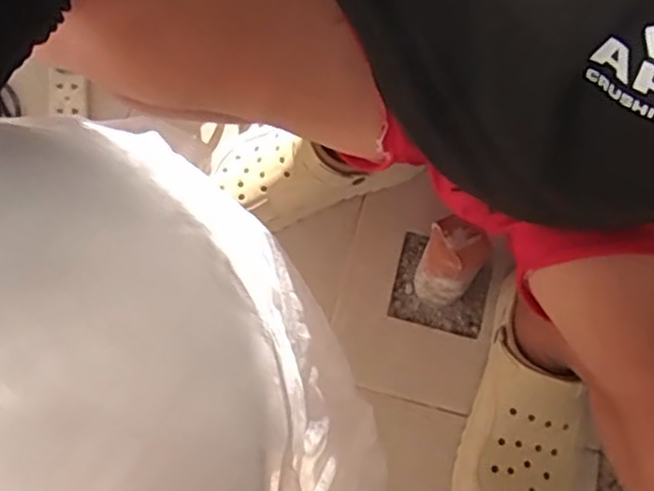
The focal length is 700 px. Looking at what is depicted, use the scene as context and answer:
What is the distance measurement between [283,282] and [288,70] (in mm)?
160

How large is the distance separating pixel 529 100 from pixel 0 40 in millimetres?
236

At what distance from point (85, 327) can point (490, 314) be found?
0.55m

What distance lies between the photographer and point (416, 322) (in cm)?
76.4

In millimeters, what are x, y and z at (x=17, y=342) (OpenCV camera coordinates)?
(-128, 40, 288)

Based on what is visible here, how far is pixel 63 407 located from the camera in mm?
282

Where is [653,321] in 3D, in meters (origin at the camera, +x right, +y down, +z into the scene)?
(0.196, 0.046, 0.418)

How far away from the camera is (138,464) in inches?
10.65

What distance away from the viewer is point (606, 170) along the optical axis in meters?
0.34

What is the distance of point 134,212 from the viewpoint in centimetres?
31.7

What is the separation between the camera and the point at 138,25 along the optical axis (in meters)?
0.43

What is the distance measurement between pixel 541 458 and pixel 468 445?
68 mm

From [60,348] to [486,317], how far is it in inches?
21.73

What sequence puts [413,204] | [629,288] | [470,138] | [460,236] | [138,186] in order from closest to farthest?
[138,186] → [470,138] → [629,288] → [460,236] → [413,204]

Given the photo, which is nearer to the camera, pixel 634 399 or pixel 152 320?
pixel 152 320

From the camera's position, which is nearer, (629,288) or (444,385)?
(629,288)

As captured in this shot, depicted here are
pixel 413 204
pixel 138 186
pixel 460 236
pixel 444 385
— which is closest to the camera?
pixel 138 186

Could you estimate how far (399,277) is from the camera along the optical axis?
780mm

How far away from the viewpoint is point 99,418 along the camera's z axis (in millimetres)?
280

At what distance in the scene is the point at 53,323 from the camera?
29.1 centimetres

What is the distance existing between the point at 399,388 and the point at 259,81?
0.39 meters

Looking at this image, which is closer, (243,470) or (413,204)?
(243,470)

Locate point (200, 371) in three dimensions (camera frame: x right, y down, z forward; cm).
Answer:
(-5.3, 5.3, 29.3)
